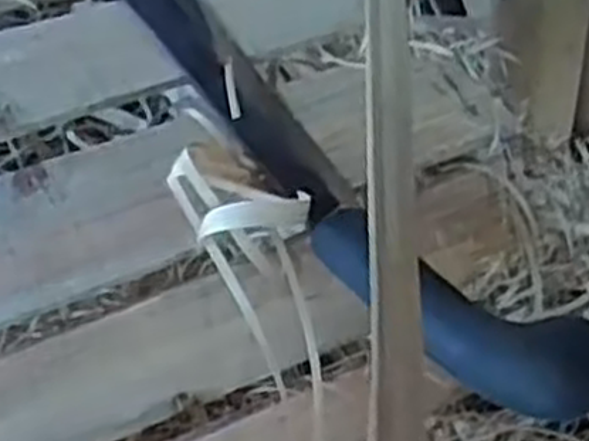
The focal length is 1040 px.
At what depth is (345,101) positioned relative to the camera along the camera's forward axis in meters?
0.559

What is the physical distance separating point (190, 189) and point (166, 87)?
10.6 cm

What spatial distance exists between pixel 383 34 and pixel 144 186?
0.215 meters

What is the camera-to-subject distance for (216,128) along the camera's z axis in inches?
21.14

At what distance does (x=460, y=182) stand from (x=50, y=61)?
0.236 m

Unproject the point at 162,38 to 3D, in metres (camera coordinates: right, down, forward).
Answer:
(-0.075, -0.103, 0.589)

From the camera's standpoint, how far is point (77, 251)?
0.485 meters

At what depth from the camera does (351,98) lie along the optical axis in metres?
0.560

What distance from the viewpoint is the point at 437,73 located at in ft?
1.901

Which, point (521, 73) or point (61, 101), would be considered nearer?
point (61, 101)

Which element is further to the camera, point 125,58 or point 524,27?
point 524,27

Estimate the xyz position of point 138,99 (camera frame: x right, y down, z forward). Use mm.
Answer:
(-83, -64, 556)

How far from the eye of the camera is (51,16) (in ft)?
2.009

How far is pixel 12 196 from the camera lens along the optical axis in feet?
1.672

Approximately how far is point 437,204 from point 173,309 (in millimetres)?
148

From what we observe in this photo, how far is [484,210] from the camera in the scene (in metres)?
0.564

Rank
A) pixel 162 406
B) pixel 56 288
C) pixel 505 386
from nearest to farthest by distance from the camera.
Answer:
pixel 505 386
pixel 56 288
pixel 162 406

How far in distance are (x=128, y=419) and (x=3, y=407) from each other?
73 mm

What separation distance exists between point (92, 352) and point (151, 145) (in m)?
0.111

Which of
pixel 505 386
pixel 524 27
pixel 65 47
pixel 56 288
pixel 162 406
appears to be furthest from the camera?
pixel 524 27

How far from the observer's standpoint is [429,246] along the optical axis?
55.1cm

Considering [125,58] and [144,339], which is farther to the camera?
[125,58]

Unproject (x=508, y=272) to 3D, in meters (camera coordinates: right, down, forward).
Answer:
(0.121, 0.030, 0.593)
